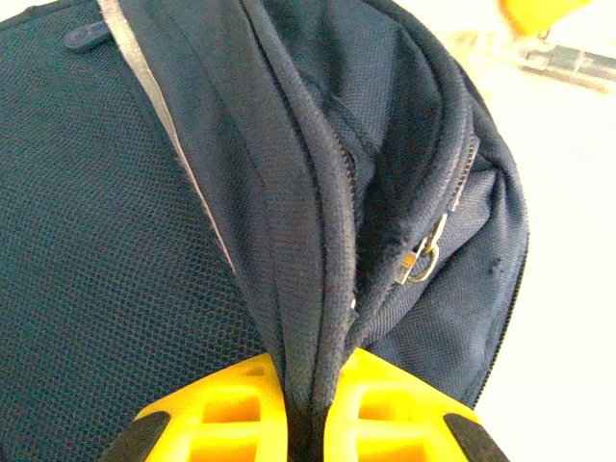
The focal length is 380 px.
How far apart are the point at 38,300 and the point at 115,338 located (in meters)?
0.035

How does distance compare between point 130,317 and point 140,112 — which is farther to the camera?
point 140,112

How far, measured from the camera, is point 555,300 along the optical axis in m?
0.230

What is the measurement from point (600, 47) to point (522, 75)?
0.238ft

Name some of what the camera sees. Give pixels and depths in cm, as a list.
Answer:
- bag [115, 241]: 13.0 cm

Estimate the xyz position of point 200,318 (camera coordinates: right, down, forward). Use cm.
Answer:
(-3.1, 2.6, 11.6)

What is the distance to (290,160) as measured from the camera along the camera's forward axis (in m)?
0.086

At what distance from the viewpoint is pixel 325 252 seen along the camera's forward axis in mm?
77

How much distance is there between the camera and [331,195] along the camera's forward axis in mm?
78

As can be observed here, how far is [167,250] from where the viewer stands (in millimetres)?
126

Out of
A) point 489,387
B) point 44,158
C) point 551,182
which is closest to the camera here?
point 44,158

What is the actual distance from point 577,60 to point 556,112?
5.9cm

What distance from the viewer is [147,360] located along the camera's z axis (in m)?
0.115

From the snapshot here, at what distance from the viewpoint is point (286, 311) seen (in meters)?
0.078

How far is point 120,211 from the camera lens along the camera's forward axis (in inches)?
5.32

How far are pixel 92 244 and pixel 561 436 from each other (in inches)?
9.75

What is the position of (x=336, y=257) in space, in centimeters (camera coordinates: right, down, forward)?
(0.7, 0.5, 7.4)

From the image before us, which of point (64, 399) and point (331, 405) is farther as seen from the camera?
point (64, 399)
